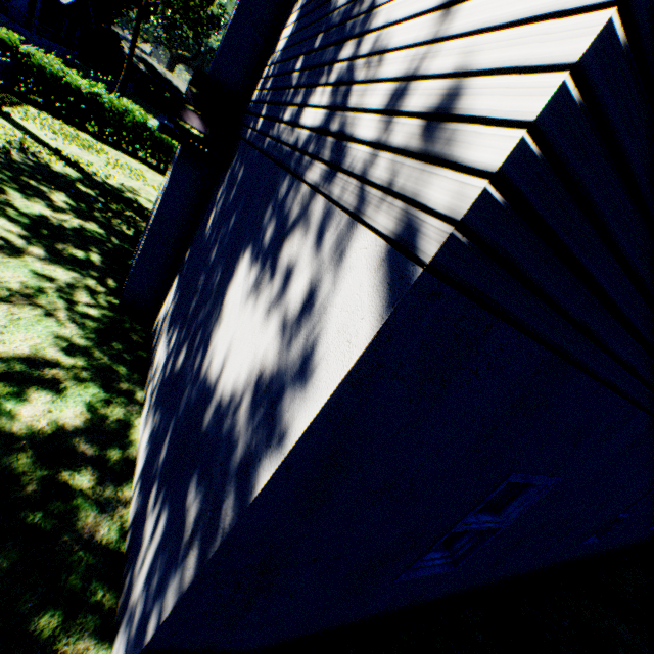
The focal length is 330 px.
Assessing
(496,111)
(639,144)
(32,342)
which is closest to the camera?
(496,111)

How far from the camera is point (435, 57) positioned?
57.8 inches

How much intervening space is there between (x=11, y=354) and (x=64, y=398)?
0.88m

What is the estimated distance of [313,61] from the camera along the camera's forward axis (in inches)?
117

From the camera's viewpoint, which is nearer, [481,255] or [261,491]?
[481,255]

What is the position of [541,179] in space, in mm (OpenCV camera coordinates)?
(722, -498, 1104)

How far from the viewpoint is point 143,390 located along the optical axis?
460cm

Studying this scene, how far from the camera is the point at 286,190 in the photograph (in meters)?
2.49

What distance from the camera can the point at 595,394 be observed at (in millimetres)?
2312

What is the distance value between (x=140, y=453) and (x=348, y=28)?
449 cm

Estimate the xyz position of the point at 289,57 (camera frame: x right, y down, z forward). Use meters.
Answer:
(-0.43, -3.10, 3.76)

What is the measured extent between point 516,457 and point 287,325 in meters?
2.01

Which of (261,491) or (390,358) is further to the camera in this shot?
(261,491)

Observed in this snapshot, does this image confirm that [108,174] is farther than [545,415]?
Yes

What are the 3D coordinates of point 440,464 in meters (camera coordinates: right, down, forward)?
(0.72, 0.87, 2.06)

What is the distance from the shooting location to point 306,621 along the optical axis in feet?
9.42

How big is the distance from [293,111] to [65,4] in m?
43.8

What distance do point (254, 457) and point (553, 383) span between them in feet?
5.90

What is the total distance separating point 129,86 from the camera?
4512cm

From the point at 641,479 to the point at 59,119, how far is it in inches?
851

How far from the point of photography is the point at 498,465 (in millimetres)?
2410

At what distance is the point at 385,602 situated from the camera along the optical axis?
3.45 m

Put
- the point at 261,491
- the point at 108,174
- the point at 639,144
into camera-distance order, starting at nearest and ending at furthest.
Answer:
1. the point at 639,144
2. the point at 261,491
3. the point at 108,174
